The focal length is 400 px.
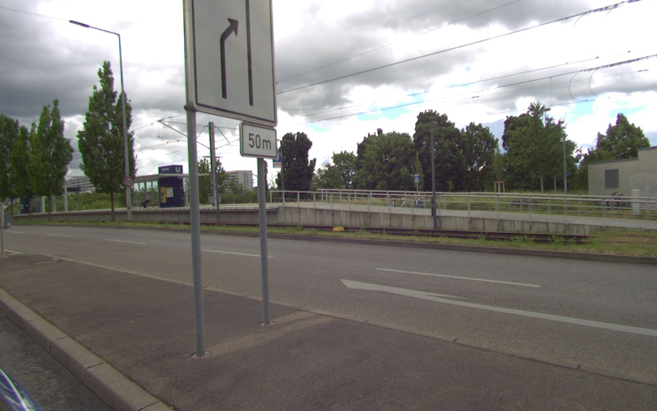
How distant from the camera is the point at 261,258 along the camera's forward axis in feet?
32.6

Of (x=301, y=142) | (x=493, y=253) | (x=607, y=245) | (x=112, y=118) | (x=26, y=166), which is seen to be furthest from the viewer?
(x=301, y=142)

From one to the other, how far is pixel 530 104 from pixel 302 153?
33.4 m

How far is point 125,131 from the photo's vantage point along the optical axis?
24.0 m

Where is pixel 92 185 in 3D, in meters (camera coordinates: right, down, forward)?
(-14.74, -1.21, 25.22)

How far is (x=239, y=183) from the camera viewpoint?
5200 centimetres

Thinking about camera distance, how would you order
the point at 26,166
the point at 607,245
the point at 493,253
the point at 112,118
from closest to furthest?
the point at 493,253
the point at 607,245
the point at 112,118
the point at 26,166

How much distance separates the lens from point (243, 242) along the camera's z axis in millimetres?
13575

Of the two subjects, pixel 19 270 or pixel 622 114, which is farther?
pixel 622 114

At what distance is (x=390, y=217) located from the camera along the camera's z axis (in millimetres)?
19406

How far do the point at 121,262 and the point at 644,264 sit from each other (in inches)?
456

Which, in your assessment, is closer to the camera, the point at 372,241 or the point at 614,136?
the point at 372,241

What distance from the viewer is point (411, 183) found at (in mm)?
42670

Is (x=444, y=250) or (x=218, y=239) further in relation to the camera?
(x=218, y=239)

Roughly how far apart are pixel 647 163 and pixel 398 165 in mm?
22678

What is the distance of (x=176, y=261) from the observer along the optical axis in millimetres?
9865

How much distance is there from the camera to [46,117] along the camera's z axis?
32654mm

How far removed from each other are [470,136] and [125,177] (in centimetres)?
3545

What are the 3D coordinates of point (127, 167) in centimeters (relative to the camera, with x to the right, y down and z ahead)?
(-1308, -243, 2613)

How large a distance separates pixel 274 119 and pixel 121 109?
26185mm

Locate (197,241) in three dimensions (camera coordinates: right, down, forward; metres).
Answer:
(-4.74, 1.26, 14.58)

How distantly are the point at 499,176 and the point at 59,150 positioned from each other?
37016 millimetres

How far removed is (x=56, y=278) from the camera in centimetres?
714
